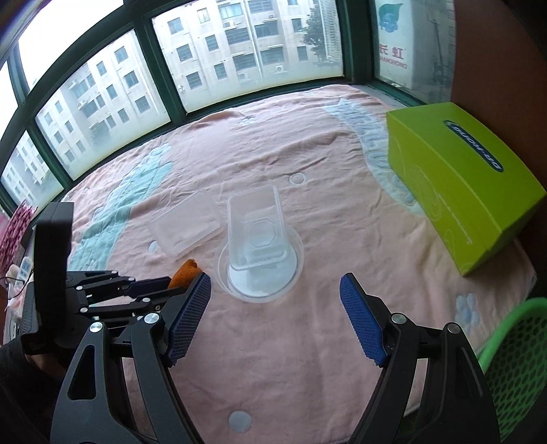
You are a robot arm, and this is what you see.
the spot at (x=141, y=215) / the spot at (x=419, y=74) distance (m) ... 0.995
the spot at (x=419, y=74) z-depth (m) ... 0.520
the spot at (x=229, y=253) vs the spot at (x=258, y=48) nearer ... spot at (x=229, y=253)
deeper object, the spot at (x=336, y=125) vs the spot at (x=141, y=215) ... spot at (x=336, y=125)
the spot at (x=164, y=158) camera range (m) ... 0.448
distance camera to the spot at (x=383, y=220) (m) ... 0.224
3D distance between the spot at (x=229, y=253) and the spot at (x=336, y=125) (m) ... 0.326
Euclidean the spot at (x=383, y=220)–the spot at (x=164, y=158) (m) ... 0.479
